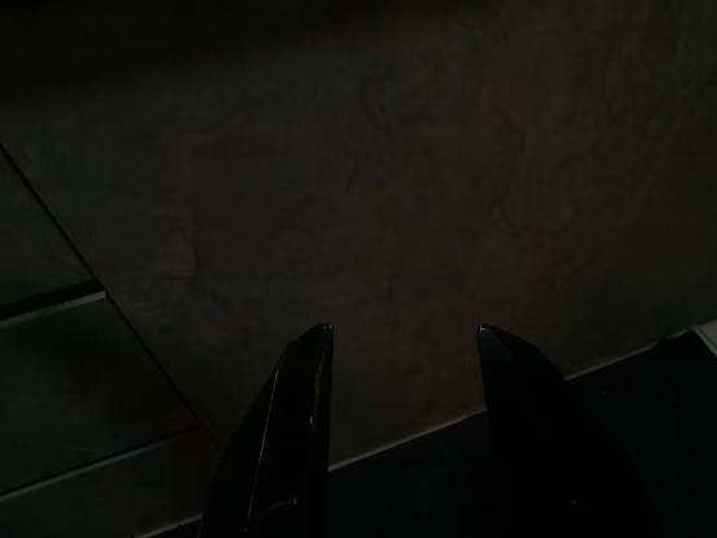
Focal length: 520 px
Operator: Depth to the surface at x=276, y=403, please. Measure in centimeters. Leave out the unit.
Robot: 8.5
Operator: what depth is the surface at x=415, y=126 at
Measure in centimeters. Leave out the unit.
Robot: 35.6
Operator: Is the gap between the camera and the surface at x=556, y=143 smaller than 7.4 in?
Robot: no
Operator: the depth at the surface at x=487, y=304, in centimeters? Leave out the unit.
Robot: 57.2
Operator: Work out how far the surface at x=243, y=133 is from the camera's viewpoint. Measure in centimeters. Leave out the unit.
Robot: 31.5
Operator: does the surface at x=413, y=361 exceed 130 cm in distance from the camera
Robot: no
